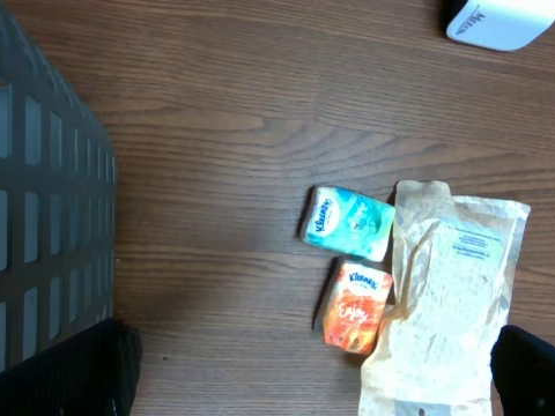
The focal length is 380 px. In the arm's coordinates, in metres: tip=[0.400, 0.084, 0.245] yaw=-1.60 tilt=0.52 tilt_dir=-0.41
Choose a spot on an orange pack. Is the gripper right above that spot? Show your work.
Orange pack: pixel (350, 312)
Where the gripper would land: (254, 251)
Error right in the image: about 0.083 m
Error up in the image: about -0.053 m
Image right, in the arm's axes = (cos(yaw), sin(yaw)) = (cos(-1.60), sin(-1.60)) = (-0.029, -1.000)
Image up, in the arm's axes = (-sin(yaw), cos(yaw)) = (1.000, -0.029)
Move = error right * image right + error up * image up = 0.083 * (-0.029, -1.000) + (-0.053) * (1.000, -0.029) = (-0.055, -0.081) m
Target = tip + move = (0.400, 0.084) + (-0.055, -0.081) = (0.345, 0.003) m
Distance to move = sqrt((-0.055)^2 + (-0.081)^2) = 0.098 m
Lined up (within 0.02 m)? 0.098 >= 0.02, so no
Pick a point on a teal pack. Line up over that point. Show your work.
Teal pack: pixel (350, 218)
Where the gripper would land: (254, 251)
Error right in the image: about 0.080 m
Error up in the image: about 0.030 m
Image right, in the arm's axes = (cos(yaw), sin(yaw)) = (cos(-1.60), sin(-1.60)) = (-0.029, -1.000)
Image up, in the arm's axes = (-sin(yaw), cos(yaw)) = (1.000, -0.029)
Move = error right * image right + error up * image up = 0.080 * (-0.029, -1.000) + 0.030 * (1.000, -0.029) = (0.028, -0.081) m
Target = tip + move = (0.400, 0.084) + (0.028, -0.081) = (0.428, 0.003) m
Distance to move = sqrt(0.028^2 + (-0.081)^2) = 0.086 m
Already lined up (within 0.02 m)? 0.086 >= 0.02, so no
